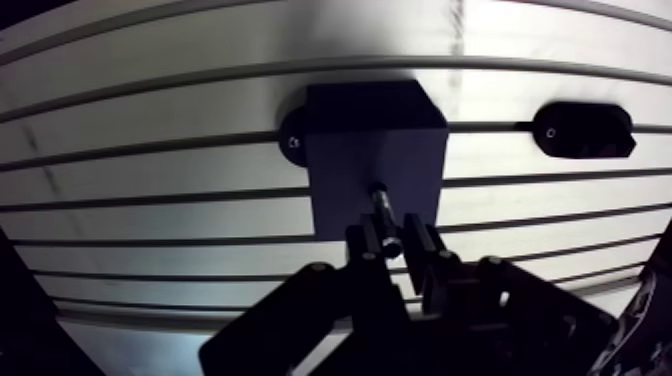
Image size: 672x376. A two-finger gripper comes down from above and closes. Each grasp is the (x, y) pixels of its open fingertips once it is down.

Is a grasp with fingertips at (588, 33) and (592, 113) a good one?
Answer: No

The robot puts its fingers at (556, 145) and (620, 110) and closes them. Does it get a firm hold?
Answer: No

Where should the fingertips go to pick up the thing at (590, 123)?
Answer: [[586, 160], [588, 90]]

